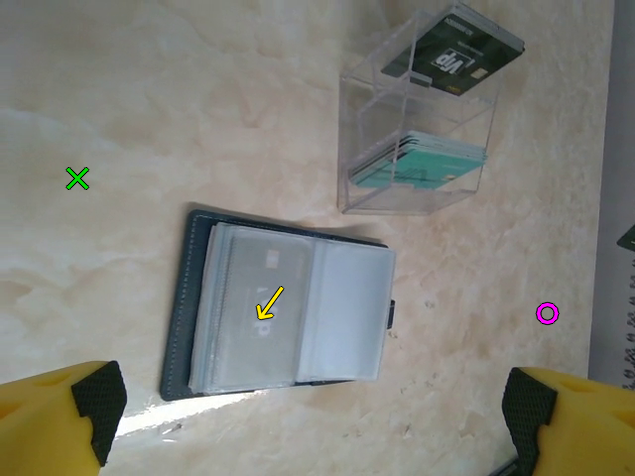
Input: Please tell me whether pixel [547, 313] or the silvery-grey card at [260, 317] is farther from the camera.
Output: pixel [547, 313]
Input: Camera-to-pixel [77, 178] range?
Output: ~17.9 cm
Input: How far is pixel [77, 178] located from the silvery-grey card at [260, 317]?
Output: ~12.0 cm
